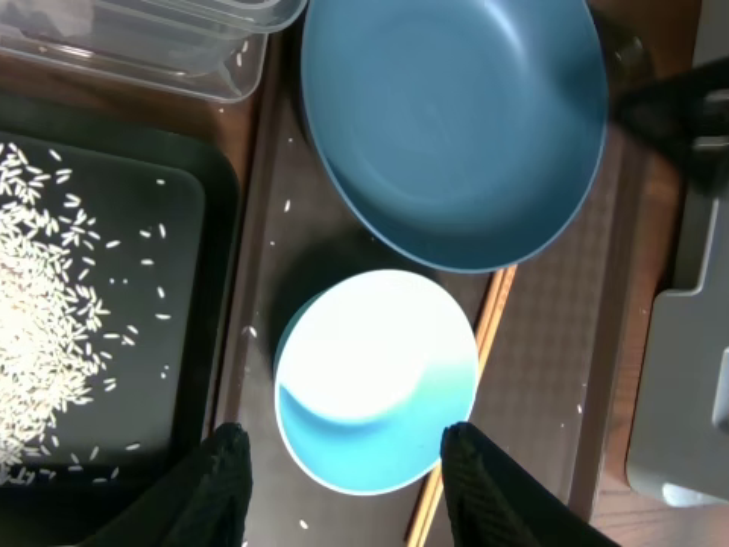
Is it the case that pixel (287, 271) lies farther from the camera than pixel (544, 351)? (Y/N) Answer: N
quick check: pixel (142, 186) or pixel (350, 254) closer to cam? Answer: pixel (142, 186)
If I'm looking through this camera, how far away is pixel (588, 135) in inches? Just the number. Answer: 12
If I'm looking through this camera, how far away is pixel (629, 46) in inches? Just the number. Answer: 15
